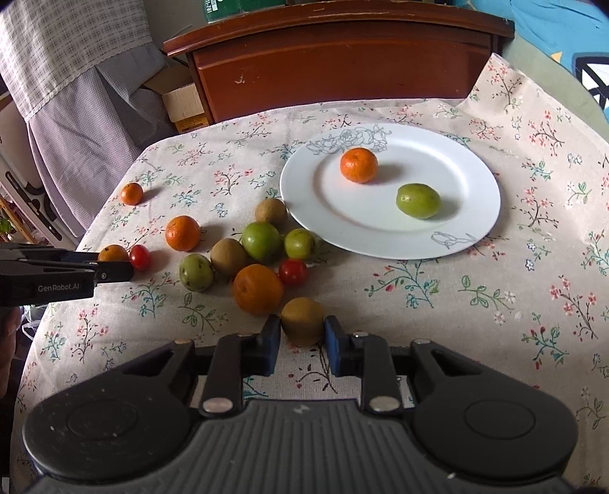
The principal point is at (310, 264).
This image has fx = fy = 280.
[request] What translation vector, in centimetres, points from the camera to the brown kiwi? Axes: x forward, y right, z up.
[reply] 13.8, 0.1, -3.2
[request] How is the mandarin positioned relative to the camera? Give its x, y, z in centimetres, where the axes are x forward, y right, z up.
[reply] 23.6, 5.0, 7.9
